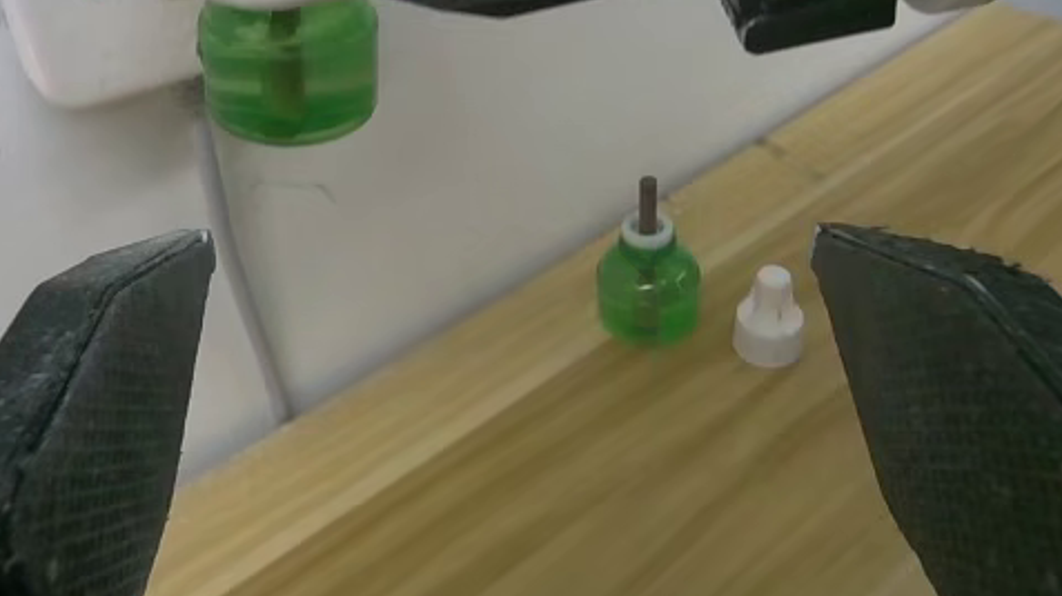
open gripper how much for the small white cap (centimeters)? Digits only.
Answer:
2.6
How wide should I open the fingers to get around the spare green bottle at <644, 285> (centimeters)? Digits only.
Answer:
4.0
Whats the length of the small white cap
Answer in centimeters. Digits only.
Answer:
4.2
How far off is the green liquid bottle at <290, 65> from the small white cap (centimeters)? Digits only.
Answer:
24.5
between the spare green bottle at <644, 285> and the green liquid bottle at <290, 65> which is further from camera
Answer:
spare green bottle
Before I go further, how long is the spare green bottle at <644, 285> (centimeters)? Digits only.
Answer:
7.2
